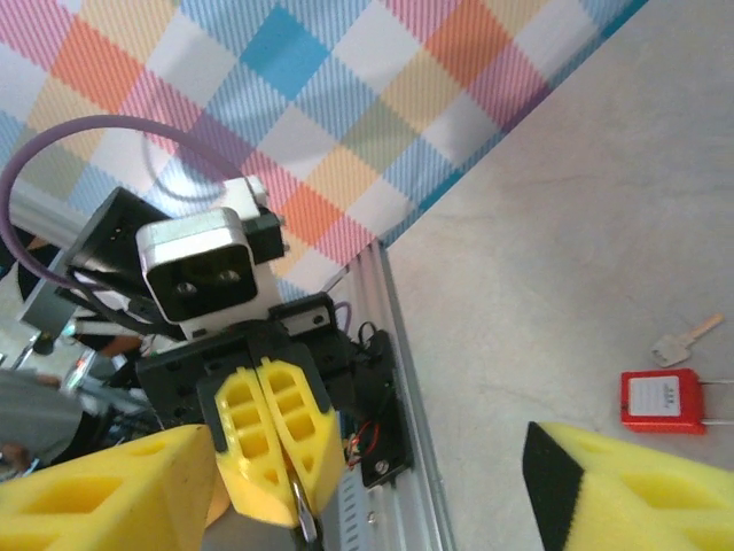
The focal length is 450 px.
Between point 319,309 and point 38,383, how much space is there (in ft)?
9.78

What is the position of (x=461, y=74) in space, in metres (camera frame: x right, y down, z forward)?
(0.140, -0.285, 0.629)

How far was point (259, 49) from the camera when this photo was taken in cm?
58.8

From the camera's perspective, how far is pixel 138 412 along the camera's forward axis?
2.96 metres

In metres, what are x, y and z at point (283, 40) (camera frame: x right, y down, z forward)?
(-0.101, -0.308, 0.584)

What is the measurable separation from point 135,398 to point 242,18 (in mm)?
3016

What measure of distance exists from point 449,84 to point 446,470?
0.50 metres

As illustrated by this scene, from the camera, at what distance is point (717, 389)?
29.5 centimetres

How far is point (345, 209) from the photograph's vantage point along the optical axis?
0.74 m

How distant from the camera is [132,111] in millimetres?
620

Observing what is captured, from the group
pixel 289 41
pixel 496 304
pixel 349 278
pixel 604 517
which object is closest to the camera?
pixel 604 517

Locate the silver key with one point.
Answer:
(686,339)

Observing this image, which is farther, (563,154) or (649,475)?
(563,154)

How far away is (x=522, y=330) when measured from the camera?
0.44 metres

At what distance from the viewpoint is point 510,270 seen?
497mm

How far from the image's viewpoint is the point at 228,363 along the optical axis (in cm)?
21.0

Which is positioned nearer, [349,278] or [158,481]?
[158,481]

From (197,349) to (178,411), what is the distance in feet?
0.12
